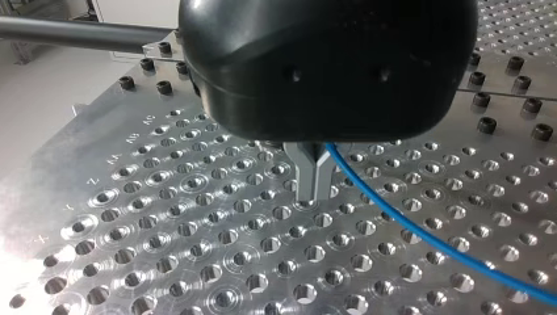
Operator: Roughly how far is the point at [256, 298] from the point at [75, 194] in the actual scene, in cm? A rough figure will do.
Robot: About 11 centimetres
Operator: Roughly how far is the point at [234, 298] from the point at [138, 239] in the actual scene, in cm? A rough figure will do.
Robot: About 5 centimetres
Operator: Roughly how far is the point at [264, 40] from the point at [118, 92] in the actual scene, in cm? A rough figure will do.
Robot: About 24 centimetres
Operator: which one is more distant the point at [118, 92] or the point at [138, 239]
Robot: The point at [118, 92]
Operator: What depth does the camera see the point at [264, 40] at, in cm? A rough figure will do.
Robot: About 7 centimetres
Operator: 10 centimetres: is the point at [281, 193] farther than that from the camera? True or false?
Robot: True
